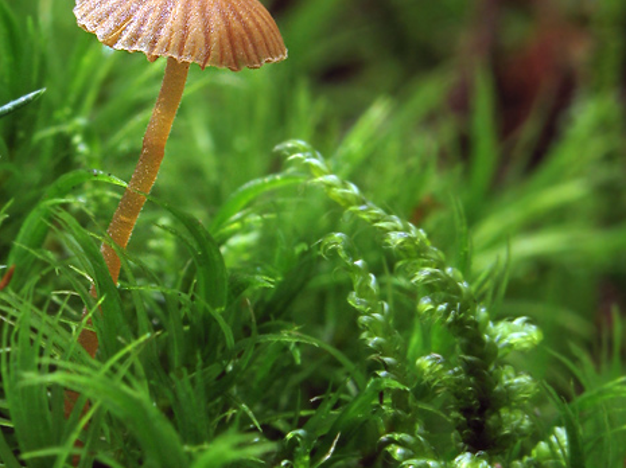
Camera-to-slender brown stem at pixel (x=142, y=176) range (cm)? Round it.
9
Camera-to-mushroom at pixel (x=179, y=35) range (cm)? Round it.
8
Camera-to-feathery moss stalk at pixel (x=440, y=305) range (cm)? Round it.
9
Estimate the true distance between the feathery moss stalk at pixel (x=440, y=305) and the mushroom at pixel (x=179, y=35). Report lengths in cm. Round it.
3
